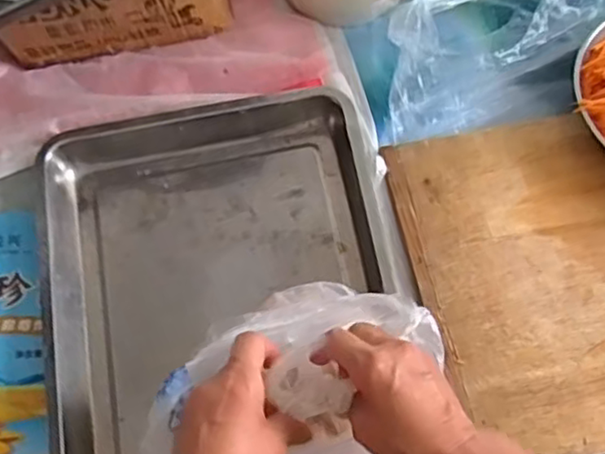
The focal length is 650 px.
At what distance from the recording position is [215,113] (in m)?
0.733

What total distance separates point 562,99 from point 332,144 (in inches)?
10.74

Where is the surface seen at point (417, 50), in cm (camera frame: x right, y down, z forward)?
(13.3, -19.2, 75.4)

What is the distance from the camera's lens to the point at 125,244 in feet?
2.380

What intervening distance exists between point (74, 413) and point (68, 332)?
8.0 centimetres

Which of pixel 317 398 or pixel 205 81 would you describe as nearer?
pixel 317 398

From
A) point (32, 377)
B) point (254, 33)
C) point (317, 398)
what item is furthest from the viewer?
point (254, 33)

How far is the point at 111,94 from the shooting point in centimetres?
78.0

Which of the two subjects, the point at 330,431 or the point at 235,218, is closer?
the point at 330,431

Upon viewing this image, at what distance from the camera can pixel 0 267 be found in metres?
0.720

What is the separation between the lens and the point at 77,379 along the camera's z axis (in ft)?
2.105

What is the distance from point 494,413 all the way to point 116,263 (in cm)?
41.9

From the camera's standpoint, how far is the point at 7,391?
659 mm

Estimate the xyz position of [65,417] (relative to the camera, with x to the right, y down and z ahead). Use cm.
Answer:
(-21.4, 17.8, 60.5)

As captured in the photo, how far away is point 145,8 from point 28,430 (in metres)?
0.459

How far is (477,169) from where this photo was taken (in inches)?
27.84

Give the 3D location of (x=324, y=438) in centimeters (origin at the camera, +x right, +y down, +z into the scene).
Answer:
(1.8, 17.5, 51.4)

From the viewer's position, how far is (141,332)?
674mm

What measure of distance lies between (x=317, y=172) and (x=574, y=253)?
0.291 meters

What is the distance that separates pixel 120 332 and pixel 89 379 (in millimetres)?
55

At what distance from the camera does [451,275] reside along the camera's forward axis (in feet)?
2.136

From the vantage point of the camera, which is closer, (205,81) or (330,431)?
(330,431)

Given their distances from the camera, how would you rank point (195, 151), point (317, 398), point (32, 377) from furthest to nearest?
point (195, 151) > point (32, 377) > point (317, 398)
